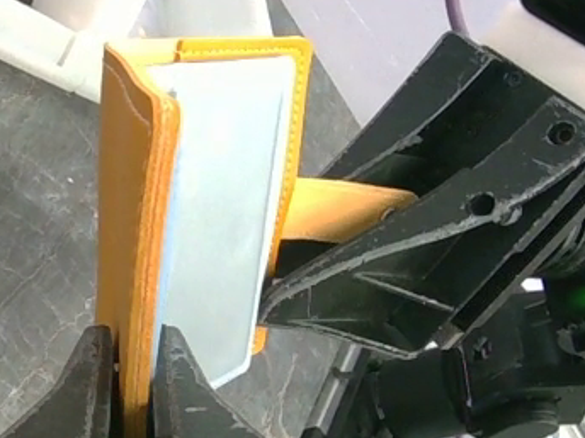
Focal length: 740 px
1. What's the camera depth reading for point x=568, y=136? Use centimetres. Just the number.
25.6
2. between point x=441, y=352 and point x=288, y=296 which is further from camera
point x=441, y=352
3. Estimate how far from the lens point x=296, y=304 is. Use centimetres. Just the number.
24.0
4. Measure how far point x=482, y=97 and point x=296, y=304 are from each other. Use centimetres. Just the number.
10.1
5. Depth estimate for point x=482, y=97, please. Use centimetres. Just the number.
27.7
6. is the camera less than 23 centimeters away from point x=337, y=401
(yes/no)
No
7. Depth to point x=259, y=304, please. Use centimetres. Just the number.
22.3
